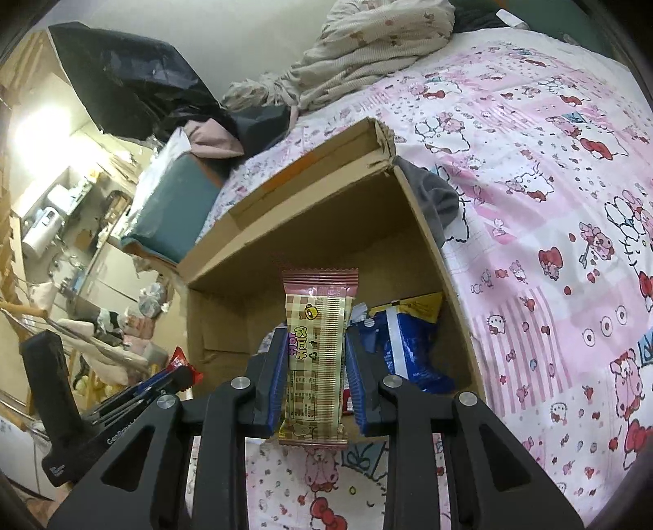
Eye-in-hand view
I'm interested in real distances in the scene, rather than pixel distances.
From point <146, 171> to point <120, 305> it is one hundred seventy-three centimetres.
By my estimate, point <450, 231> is twenty-six centimetres from the camera.
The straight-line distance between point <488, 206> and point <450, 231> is six centimetres.
